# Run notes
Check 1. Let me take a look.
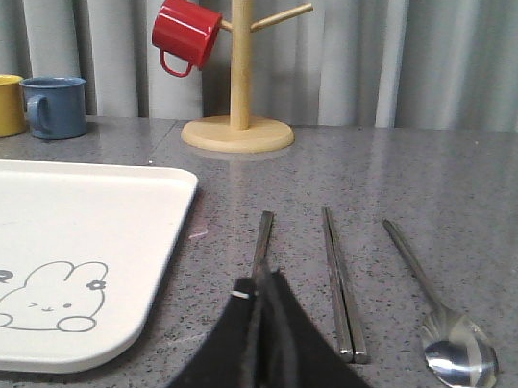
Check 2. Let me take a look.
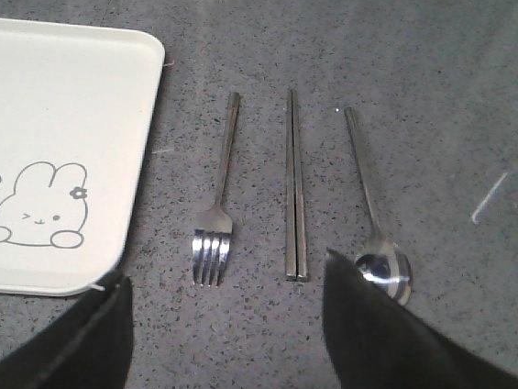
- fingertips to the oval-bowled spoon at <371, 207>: 0.23m.
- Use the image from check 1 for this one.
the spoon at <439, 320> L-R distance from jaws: Right 0.10m.
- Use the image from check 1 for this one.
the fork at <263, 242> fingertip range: 0.24m.
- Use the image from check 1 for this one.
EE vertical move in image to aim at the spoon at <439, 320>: Down.
